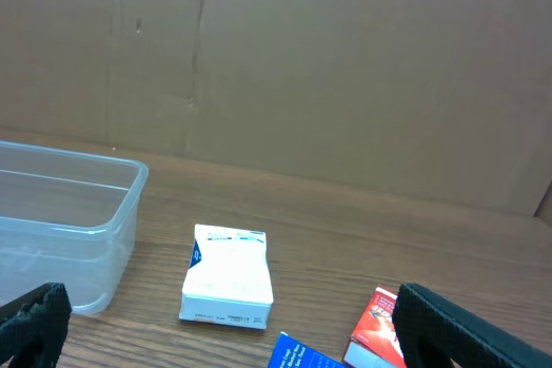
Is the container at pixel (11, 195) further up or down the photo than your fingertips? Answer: up
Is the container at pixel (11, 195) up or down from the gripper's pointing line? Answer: down
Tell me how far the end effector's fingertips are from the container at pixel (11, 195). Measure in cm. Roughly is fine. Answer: 38 centimeters
